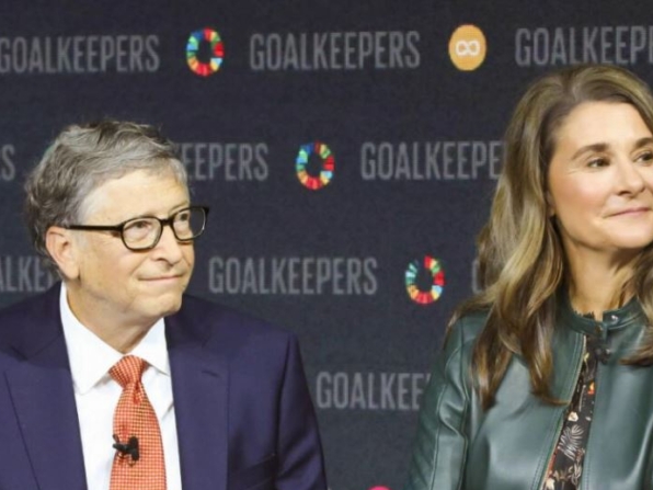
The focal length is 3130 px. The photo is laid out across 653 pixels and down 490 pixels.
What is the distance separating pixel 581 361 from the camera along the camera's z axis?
566cm

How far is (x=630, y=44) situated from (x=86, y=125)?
242 cm

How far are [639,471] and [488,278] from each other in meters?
0.75

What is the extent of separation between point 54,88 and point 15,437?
3007 millimetres

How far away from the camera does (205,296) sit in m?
8.48

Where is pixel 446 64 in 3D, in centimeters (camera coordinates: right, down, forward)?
(31, -47, 813)

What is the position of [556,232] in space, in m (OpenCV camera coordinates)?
(0.43, -0.02, 5.88)

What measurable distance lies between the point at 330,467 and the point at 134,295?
2.90 metres

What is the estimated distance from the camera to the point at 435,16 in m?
8.12

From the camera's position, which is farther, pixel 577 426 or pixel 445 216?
pixel 445 216

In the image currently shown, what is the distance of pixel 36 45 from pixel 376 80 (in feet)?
3.31

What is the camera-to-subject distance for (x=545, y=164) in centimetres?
576

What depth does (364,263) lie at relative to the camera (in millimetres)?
8258

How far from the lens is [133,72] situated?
8.47 meters

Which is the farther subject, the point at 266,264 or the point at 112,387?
the point at 266,264

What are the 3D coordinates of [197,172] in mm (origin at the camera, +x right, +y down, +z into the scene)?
(-345, -194, 8406)

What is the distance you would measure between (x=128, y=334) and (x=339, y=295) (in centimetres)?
252

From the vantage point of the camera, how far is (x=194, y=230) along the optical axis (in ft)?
25.5

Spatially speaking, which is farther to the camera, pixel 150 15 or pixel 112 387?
pixel 150 15

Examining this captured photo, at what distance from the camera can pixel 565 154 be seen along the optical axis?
18.5ft

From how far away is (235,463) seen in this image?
19.1 ft
